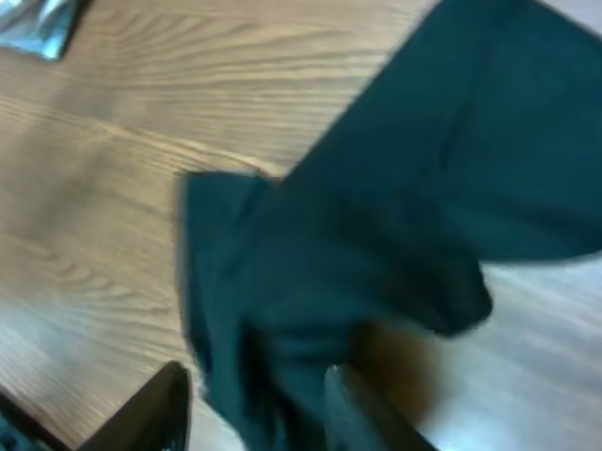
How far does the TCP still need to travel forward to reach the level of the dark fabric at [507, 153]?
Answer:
21.6 centimetres
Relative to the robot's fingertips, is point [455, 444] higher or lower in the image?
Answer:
lower
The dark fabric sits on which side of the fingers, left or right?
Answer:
right
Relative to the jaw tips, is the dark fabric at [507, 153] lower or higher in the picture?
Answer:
higher
